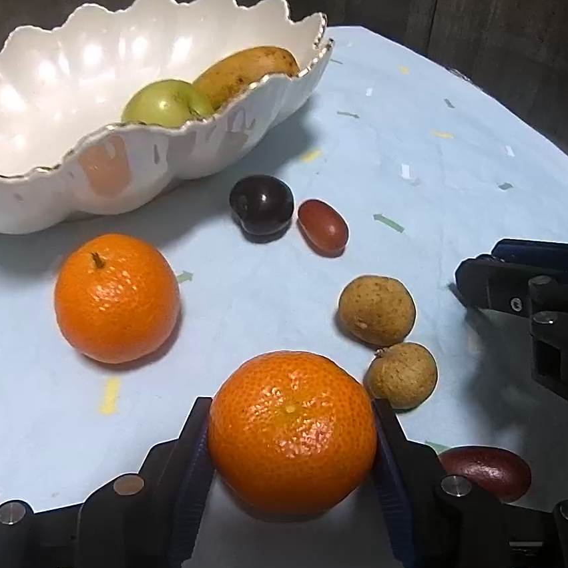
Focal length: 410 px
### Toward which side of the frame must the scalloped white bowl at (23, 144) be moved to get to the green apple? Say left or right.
right

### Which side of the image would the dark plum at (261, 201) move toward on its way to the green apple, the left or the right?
left

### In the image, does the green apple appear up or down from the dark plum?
up

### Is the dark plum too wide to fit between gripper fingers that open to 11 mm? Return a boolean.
true

